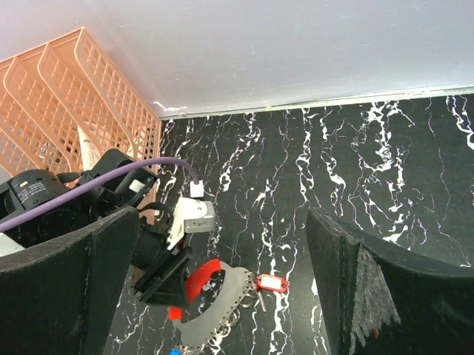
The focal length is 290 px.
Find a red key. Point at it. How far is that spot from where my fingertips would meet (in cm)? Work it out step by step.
Where the fingertips would meet: at (221, 213), depth ≈ 14.9 cm
Red key: at (270, 282), depth ≈ 46.2 cm
Ahead = object depth − fingertip depth = 46.2 − 14.9 = 31.3 cm
Right of the fingertips ≈ 6.1 cm
Down from the fingertips ≈ 14.7 cm
Total distance = √(ahead² + right² + down²) = √(31.3² + 6.1² + 14.7²) = 35.1 cm
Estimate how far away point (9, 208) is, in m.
0.281
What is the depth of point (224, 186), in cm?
59.3
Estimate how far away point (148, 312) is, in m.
0.514
